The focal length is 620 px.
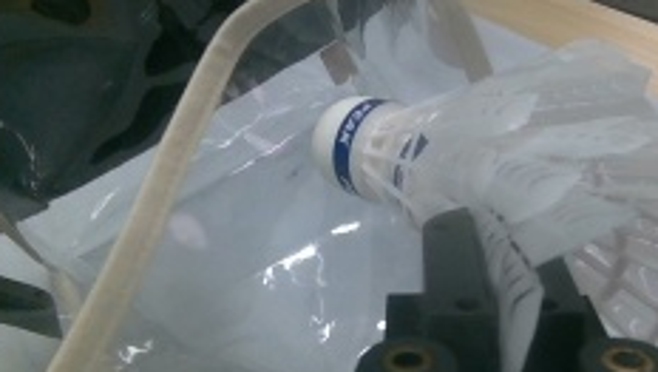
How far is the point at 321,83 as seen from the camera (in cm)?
49.8

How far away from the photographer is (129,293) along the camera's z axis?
0.580ft

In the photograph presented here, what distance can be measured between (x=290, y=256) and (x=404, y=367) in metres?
0.309

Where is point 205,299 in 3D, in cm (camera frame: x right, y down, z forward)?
(-7.0, 6.6, 36.9)

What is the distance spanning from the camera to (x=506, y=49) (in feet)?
1.562

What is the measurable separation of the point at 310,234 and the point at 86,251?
0.500ft

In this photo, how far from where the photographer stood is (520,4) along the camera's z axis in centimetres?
55.0

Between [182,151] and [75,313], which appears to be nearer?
[182,151]

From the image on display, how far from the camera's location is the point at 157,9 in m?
0.371

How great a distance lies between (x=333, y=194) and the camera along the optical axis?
0.401 metres

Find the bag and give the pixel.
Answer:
(109, 166)

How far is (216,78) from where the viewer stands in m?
0.201

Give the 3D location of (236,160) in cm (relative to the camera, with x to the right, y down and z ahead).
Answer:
(-6.4, -1.8, 45.8)

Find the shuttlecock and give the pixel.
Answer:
(503, 160)

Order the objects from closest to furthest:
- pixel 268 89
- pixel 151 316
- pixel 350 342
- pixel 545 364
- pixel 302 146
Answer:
1. pixel 545 364
2. pixel 350 342
3. pixel 151 316
4. pixel 302 146
5. pixel 268 89

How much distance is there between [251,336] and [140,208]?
0.576 ft

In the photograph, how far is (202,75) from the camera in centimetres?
19.9

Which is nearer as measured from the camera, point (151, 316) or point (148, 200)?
point (148, 200)
